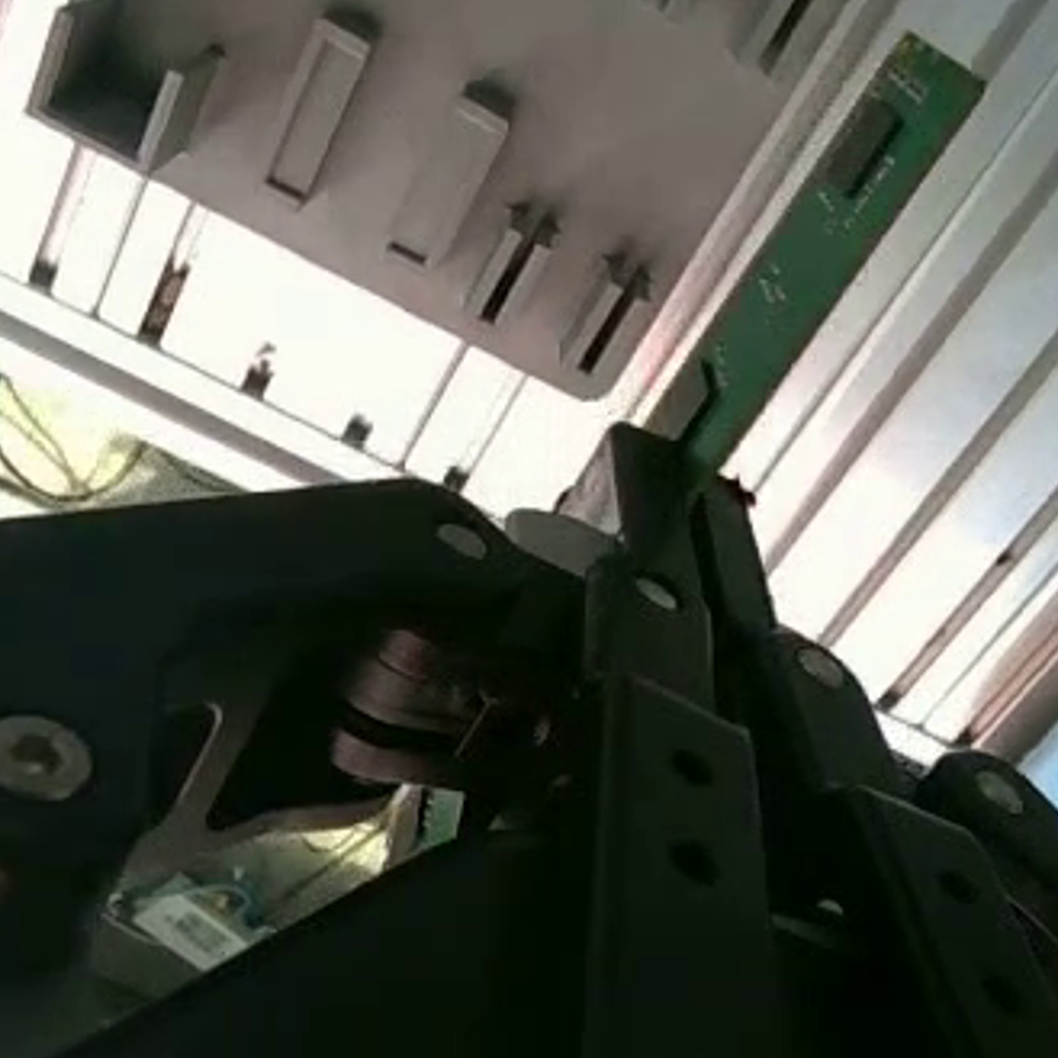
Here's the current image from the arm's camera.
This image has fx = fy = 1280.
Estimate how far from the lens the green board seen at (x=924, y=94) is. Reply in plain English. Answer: Roughly 15.9 centimeters from the viewpoint.
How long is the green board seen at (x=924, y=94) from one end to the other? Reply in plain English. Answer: Somewhere around 5.7 centimeters.
